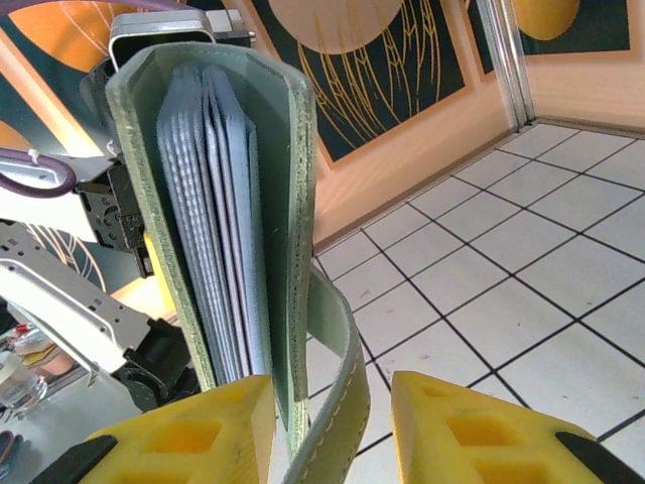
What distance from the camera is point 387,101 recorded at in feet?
2.521

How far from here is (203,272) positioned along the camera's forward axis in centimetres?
8.2

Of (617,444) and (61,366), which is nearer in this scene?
(617,444)

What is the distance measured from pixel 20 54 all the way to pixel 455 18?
0.734 metres

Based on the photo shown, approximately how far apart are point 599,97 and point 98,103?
2.410ft

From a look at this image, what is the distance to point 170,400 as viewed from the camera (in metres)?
0.485

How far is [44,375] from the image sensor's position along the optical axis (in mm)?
810

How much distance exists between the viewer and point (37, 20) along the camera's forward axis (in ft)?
1.945

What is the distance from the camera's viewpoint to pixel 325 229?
83.9cm

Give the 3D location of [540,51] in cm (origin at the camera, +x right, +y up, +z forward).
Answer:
(39.8, 35.4, 71.8)

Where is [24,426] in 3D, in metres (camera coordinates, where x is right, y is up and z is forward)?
(-0.561, -0.339, 0.744)

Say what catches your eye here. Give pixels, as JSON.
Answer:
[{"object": "curled strap", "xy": [337, 343]}, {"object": "holder", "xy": [292, 201]}]

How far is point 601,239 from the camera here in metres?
0.467

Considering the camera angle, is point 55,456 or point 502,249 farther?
point 55,456

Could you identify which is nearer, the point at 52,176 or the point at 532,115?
the point at 52,176

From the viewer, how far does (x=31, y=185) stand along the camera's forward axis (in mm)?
322

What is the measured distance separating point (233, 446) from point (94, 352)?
47.1 cm

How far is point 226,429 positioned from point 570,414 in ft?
1.213
